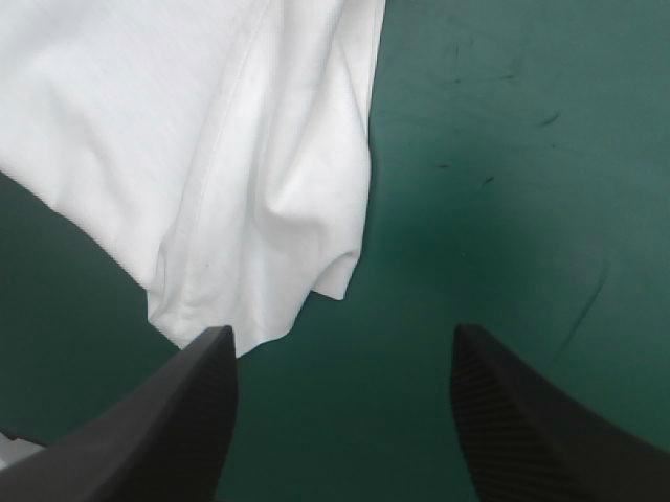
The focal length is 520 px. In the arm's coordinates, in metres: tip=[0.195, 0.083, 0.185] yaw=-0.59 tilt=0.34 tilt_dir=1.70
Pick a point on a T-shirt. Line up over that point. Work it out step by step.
T-shirt: pixel (194, 130)
Spot straight below the gripper: (392, 276)
Offset right in the picture: about -0.092 m
Offset up in the picture: about 0.061 m
Picture right, in the arm's axes = (cos(yaw), sin(yaw)) = (cos(-0.59), sin(-0.59)) = (0.831, -0.556)
Picture up, in the arm's axes = (-sin(yaw), cos(yaw)) = (0.556, 0.831)
Move = offset right * picture right + offset up * picture up = -0.092 * (0.831, -0.556) + 0.061 * (0.556, 0.831) = (-0.043, 0.102) m
New position = tip + move = (0.195, 0.083) + (-0.043, 0.102) = (0.152, 0.185) m
Distance to move = sqrt((-0.043)^2 + 0.102^2) = 0.111 m
Lined up to begin with (within 0.02 m)? 0.111 >= 0.02, so no
